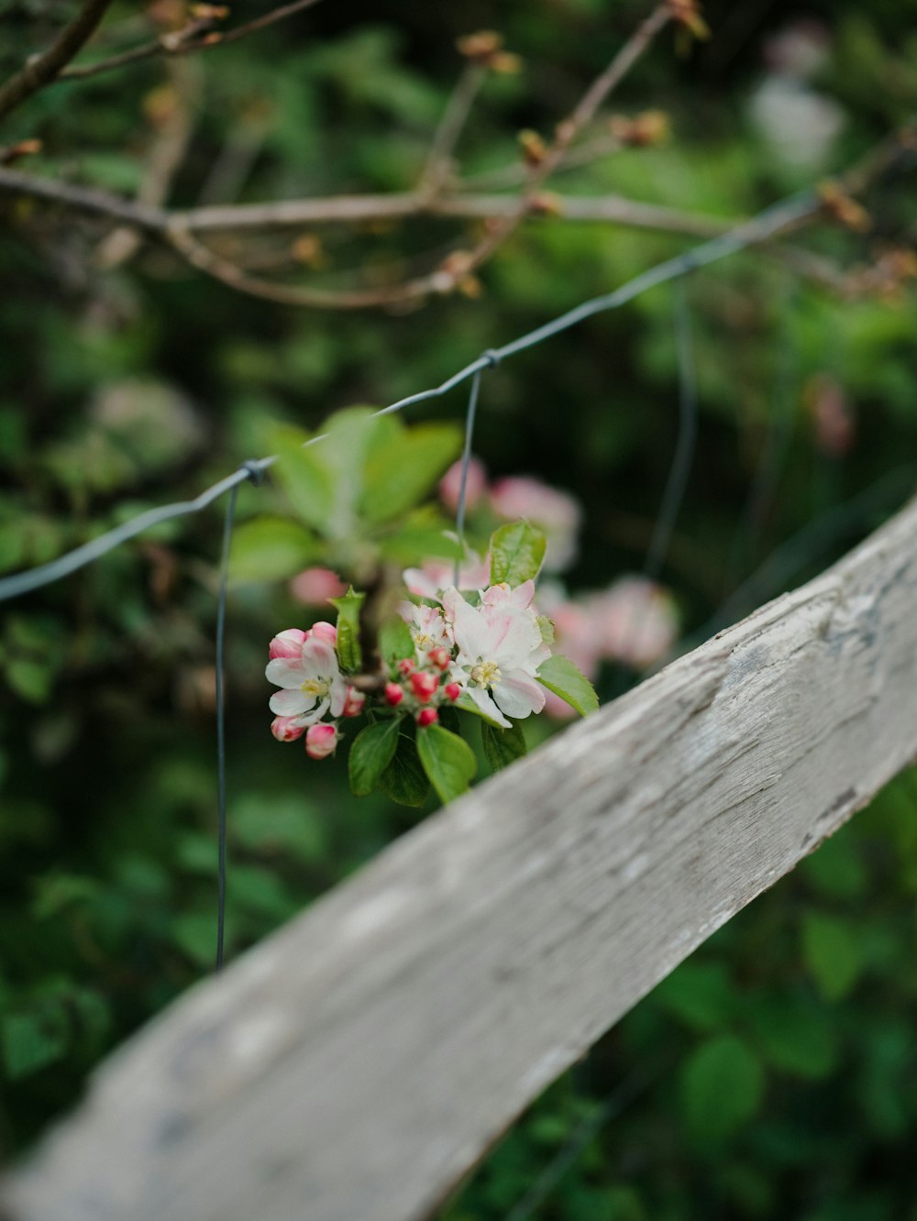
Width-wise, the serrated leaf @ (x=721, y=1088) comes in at 44 millimeters.
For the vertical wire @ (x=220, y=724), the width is 2 millimeters.
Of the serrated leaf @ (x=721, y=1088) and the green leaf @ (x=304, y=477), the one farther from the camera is the serrated leaf.
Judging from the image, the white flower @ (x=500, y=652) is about 42 millimeters long.
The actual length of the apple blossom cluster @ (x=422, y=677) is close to 85 millimeters.
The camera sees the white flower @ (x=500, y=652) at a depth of 417 millimeters.
